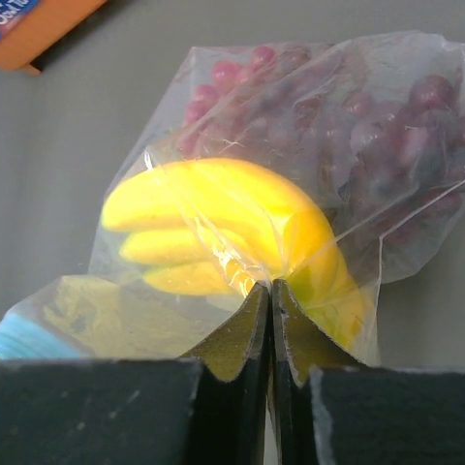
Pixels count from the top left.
The red fruit @ (432,91) is roughly 0.025 meters across.
The distance from the camera to the red fruit @ (432,91) comes out to 0.225 meters.
